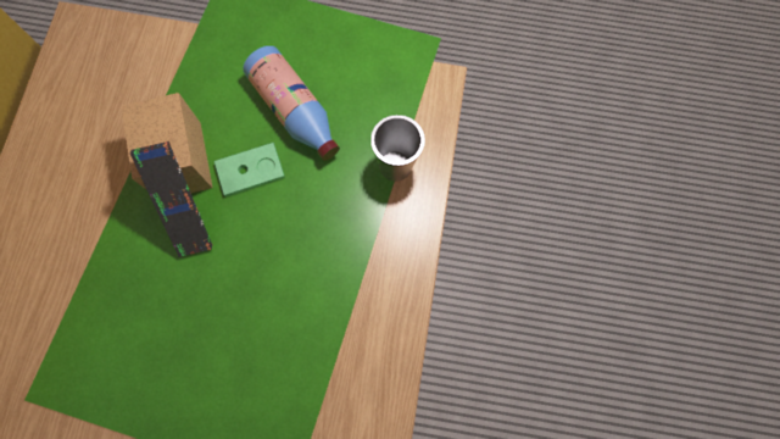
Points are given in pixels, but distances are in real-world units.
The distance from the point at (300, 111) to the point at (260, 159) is 95 mm.
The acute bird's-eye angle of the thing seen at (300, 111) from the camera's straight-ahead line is 41°.
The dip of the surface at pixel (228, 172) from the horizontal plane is 0°.
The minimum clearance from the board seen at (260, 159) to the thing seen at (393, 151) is 136 mm.
